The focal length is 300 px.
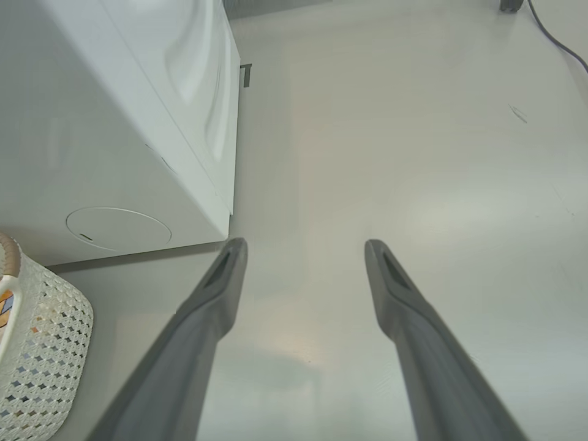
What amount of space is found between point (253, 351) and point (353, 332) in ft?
0.39

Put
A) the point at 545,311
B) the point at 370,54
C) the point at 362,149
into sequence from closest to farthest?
the point at 545,311, the point at 362,149, the point at 370,54

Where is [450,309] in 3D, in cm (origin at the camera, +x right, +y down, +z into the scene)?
(17.8, 10.1, 33.6)

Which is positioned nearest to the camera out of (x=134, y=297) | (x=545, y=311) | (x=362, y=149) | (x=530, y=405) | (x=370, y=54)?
(x=530, y=405)

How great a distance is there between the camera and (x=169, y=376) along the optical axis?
0.06 metres

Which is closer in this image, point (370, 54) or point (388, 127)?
point (388, 127)

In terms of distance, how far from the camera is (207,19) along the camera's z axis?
0.47m

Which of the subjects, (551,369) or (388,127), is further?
(388,127)

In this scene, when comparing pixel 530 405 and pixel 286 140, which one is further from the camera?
pixel 286 140

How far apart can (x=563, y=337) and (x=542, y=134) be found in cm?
31.9

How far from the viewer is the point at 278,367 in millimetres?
329

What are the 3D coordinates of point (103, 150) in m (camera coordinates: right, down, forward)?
(-0.162, -0.059, 0.257)

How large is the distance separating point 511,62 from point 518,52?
42 mm

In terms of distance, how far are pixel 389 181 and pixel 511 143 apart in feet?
0.65

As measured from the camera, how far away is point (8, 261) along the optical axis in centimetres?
27.2

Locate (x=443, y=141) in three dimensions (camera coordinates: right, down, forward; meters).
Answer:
(0.235, -0.126, 0.487)

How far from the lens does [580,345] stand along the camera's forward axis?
291 mm

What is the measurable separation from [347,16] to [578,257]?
0.71 metres

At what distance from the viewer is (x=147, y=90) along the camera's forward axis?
0.26 metres

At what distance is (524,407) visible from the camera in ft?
0.88

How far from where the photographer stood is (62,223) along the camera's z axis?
33.3 cm

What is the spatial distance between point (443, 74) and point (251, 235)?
471 mm

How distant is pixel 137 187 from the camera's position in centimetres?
29.9
